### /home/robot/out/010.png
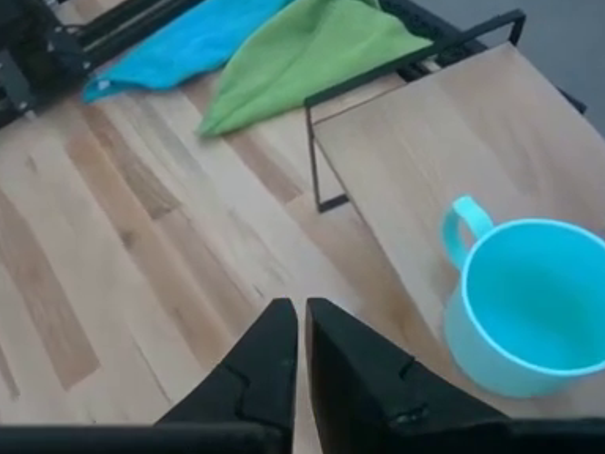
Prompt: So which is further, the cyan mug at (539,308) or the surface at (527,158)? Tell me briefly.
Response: Farther: the surface at (527,158)

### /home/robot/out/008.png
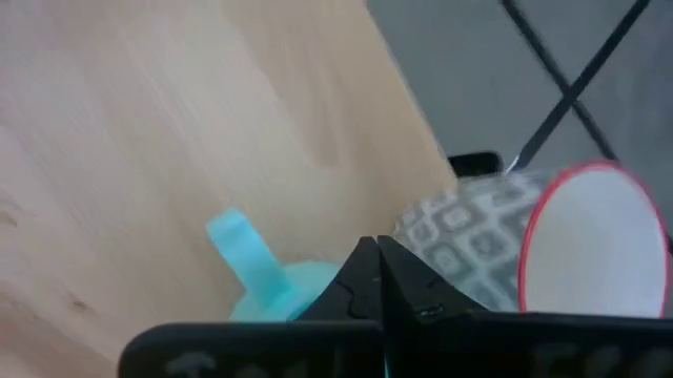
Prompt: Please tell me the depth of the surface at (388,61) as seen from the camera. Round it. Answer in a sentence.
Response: The camera is 22 cm from the surface at (388,61).

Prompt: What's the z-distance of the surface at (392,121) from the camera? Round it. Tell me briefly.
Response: 22 cm from the camera.

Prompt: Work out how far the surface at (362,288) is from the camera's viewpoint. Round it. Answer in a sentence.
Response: It's roughly 7 cm from the lens.

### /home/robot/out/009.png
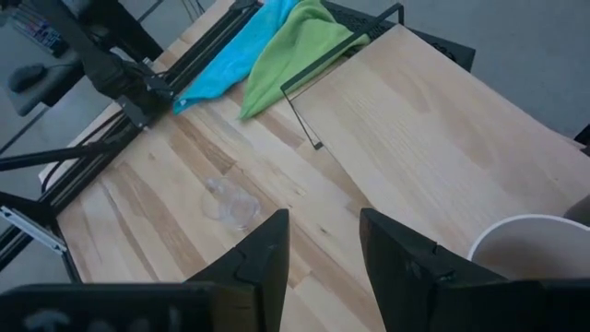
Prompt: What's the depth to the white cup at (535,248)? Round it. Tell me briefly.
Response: About 20 cm from the camera.

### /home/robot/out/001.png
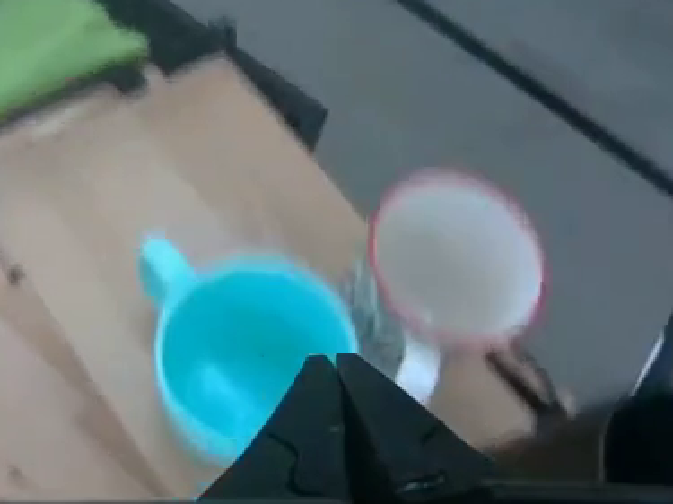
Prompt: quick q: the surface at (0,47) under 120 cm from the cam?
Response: Yes

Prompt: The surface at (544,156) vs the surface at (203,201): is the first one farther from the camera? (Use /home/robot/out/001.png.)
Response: Yes

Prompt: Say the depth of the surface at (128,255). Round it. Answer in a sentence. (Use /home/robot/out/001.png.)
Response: The depth is 34 cm.

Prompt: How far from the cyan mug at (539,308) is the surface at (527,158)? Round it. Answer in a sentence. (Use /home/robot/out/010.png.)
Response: I get 14 cm.

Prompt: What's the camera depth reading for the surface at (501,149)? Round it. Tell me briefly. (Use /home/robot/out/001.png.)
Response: 186 cm, roughly.

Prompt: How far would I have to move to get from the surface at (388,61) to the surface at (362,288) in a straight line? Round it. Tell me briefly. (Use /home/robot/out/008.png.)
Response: Close to 18 cm.

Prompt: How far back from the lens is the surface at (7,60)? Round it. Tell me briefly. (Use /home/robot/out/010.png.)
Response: Depth: 68 cm.

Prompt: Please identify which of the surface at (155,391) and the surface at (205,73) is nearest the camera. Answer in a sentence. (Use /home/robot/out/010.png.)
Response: The surface at (155,391) is nearer.

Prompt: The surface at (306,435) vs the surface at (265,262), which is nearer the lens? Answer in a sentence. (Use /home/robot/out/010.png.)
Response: The surface at (306,435) is in front.

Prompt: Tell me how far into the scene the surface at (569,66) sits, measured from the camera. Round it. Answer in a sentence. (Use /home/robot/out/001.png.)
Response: That's 212 cm.

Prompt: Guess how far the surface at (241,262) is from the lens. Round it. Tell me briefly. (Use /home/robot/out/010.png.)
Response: Looks like 57 cm.

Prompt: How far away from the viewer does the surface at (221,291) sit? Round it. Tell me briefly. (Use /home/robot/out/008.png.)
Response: Approximately 18 cm.

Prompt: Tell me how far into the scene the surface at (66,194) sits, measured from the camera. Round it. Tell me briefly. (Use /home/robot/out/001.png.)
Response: Roughly 35 cm.

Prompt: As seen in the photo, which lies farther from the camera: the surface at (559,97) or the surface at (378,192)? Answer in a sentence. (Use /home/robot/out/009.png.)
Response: The surface at (559,97), it's more distant.

